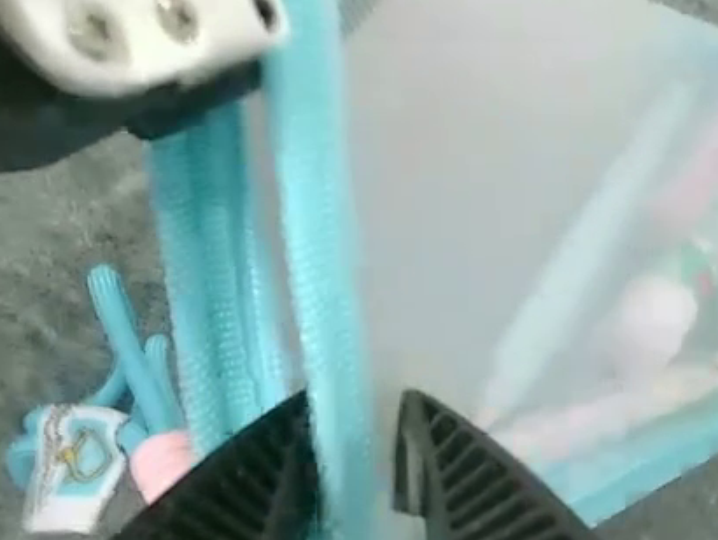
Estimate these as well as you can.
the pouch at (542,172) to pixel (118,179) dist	12.0 cm
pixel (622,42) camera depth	21.3 cm
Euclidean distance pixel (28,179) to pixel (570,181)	15.0 cm
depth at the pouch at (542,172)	20.4 cm
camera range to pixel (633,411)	22.8 cm
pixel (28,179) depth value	23.0 cm
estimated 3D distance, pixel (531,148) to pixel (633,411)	8.6 cm
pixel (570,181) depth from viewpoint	20.8 cm
